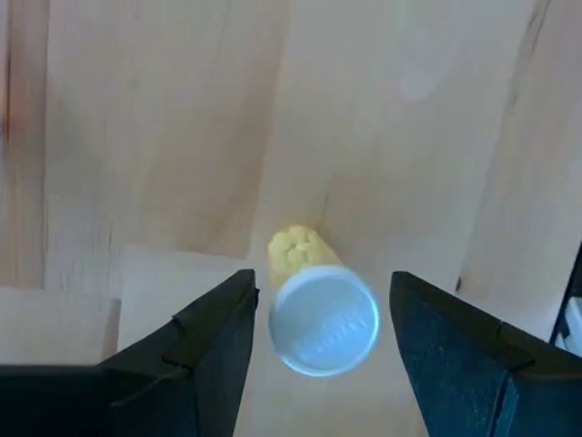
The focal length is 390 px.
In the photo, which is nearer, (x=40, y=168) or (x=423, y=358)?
(x=423, y=358)

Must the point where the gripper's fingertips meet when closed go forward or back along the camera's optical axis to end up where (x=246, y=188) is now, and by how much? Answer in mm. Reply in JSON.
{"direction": "forward", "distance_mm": 42}

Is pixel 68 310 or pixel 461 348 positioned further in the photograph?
pixel 68 310

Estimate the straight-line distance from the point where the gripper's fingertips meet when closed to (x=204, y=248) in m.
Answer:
0.06

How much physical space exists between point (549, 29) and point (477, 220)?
79 mm

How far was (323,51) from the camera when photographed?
0.14 meters

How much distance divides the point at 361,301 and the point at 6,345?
142 millimetres

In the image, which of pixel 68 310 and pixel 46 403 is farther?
pixel 68 310

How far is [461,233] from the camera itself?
0.17 m

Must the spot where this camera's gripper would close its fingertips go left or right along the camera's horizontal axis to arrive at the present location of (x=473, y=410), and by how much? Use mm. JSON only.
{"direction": "right", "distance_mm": 21}

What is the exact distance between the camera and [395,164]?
15.6 cm

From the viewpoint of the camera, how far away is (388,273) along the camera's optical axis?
16.5 centimetres

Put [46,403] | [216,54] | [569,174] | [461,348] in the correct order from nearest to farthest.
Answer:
[46,403] < [461,348] < [216,54] < [569,174]

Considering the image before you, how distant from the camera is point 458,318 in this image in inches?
2.99

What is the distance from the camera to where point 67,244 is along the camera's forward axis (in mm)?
147

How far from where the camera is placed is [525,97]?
0.515ft

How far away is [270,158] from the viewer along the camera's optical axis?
0.491 feet

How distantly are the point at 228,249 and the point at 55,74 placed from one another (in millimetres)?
86

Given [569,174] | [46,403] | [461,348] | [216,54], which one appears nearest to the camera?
[46,403]

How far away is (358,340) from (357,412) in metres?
0.10

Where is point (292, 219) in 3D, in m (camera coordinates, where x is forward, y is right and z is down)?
(0.156, 0.001, 0.000)

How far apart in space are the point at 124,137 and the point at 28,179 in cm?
3.7

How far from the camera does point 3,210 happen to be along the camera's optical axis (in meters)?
0.14

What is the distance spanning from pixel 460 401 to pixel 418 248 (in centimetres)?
9.8

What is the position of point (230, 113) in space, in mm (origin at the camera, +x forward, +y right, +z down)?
(145, -22, -38)

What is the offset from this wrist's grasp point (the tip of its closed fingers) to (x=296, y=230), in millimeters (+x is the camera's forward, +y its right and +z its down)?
(43, -9, -16)

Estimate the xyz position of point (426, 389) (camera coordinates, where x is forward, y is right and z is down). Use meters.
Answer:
(0.085, 0.030, 0.037)
